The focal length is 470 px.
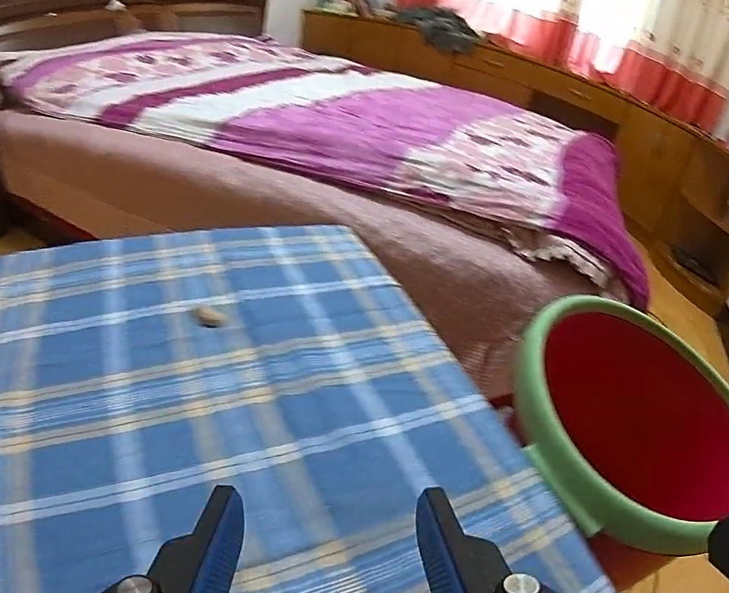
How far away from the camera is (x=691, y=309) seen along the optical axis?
6.397ft

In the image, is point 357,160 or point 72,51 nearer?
point 357,160

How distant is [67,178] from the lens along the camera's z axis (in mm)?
1095

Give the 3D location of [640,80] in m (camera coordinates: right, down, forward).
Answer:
(1.851, -1.535, 2.557)

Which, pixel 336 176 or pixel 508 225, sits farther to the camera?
pixel 336 176

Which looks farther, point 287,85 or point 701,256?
point 701,256

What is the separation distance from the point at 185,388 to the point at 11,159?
1.47 m

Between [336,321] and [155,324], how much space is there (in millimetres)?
135

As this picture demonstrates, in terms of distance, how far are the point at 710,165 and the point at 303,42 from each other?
281.0 cm

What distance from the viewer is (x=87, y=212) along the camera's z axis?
3.636 feet

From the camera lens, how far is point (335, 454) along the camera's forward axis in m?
0.26

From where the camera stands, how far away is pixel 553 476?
269 millimetres

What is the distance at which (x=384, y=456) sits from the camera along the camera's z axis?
261mm

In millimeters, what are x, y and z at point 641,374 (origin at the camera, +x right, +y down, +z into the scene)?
(283, 67, 414)

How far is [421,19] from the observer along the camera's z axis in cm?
281.3

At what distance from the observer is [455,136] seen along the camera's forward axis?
115.4 centimetres

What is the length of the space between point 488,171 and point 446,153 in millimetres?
94
